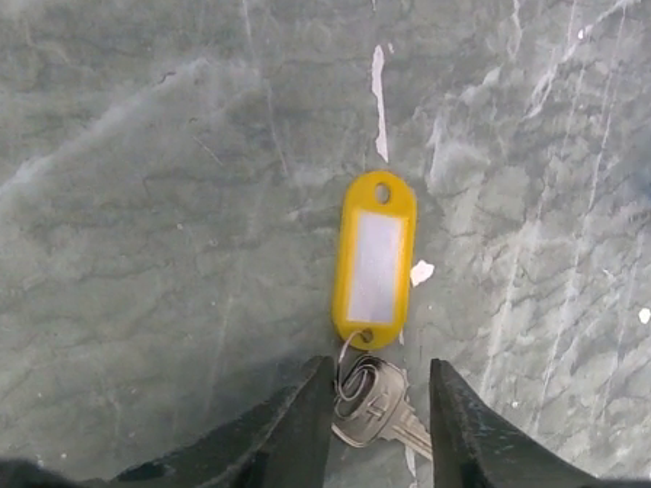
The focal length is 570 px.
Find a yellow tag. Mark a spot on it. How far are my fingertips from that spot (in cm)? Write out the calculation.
Where the fingertips would meet: pixel (407, 374), depth ~ 14.9 cm
Yellow tag: pixel (379, 205), depth ~ 15.5 cm
Ahead = object depth - fingertip depth = 15.5 - 14.9 = 0.6 cm
Right of the fingertips ~ -0.7 cm
Down from the fingertips ~ -4.5 cm
Total distance = sqrt(ahead**2 + right**2 + down**2) = sqrt(0.6**2 + (-0.7)**2 + (-4.5)**2) = 4.6 cm
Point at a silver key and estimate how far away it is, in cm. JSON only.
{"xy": [372, 408], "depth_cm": 16.3}
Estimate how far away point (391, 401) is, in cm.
16.7
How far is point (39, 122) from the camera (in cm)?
11.4
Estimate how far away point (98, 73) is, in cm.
11.9
